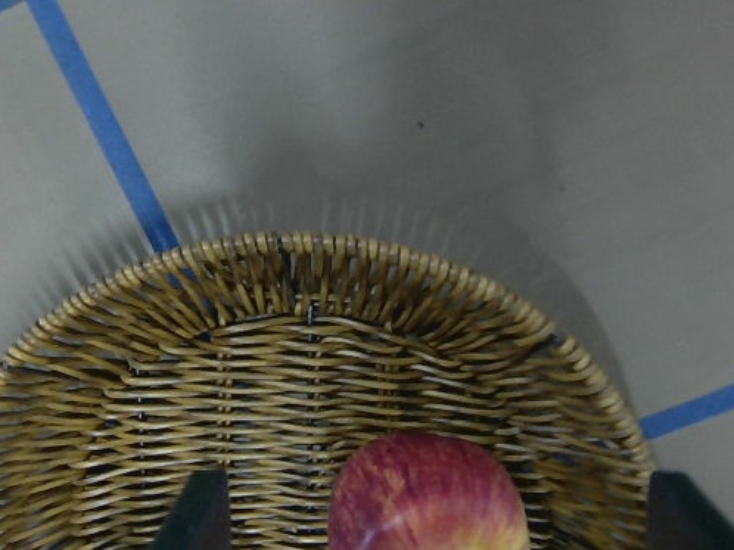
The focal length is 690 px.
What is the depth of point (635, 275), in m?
0.258
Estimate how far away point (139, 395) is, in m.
0.258
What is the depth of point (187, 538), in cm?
11.8
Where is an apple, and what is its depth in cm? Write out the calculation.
Position in the image: (429, 537)
Edges: (329, 525), (526, 525)
Size in pixels = 526 - 329 = 197 px
True size ≈ 6.2 cm
Distance = focal length × true size / size in pixels = 690 × 6.2 / 197 = 21.7 cm
